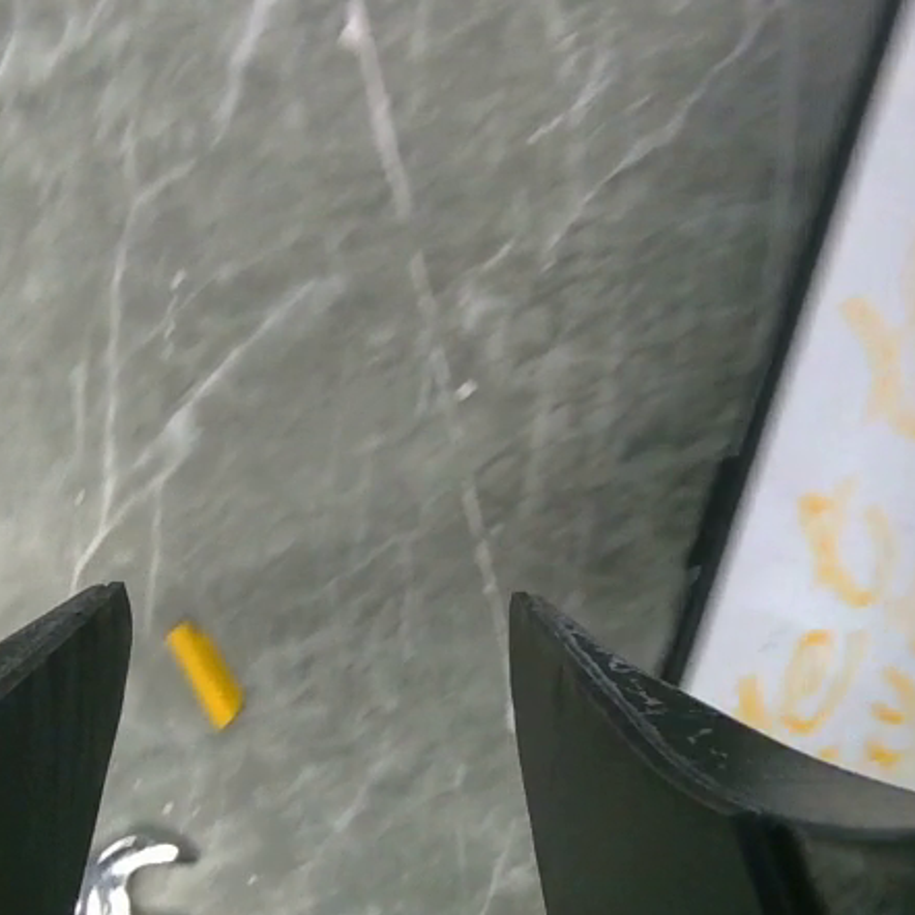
If this photo were printed mirror-reversed across a two-page spread, which page would the small smooth yellow plastic cap at (195, 653) be on, right or left?
Answer: right
If something struck the whiteboard at (860, 640) on its right as seen in the photo, would the whiteboard at (860, 640) move toward the edge or the middle of the frame?
Answer: the middle
